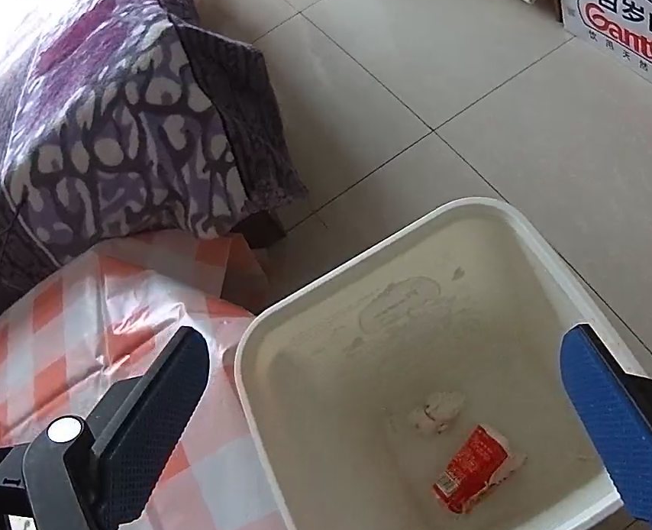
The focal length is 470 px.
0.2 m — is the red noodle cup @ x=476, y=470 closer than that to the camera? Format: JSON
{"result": false}
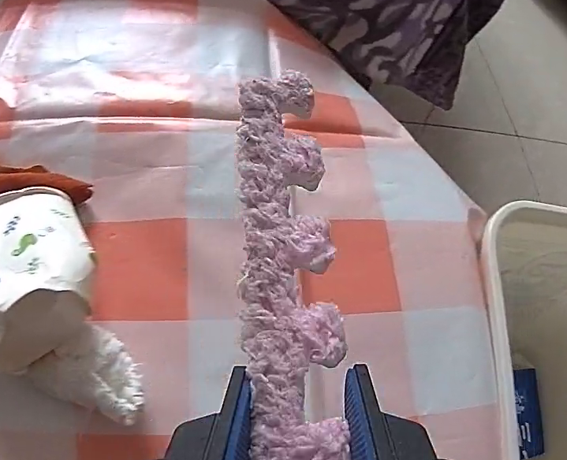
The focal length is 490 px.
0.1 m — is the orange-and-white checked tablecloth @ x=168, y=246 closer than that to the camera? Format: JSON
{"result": false}
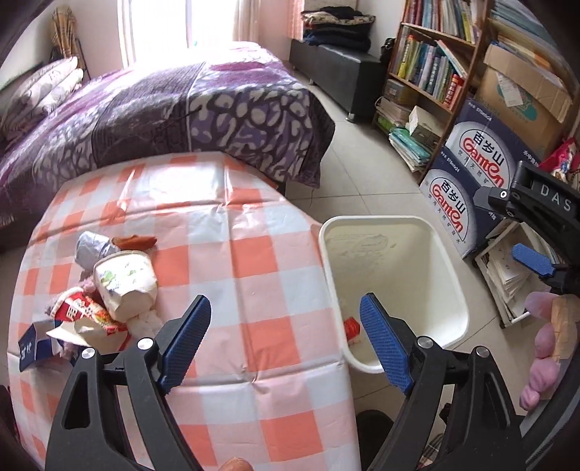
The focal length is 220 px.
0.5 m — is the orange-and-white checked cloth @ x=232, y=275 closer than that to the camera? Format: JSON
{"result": true}
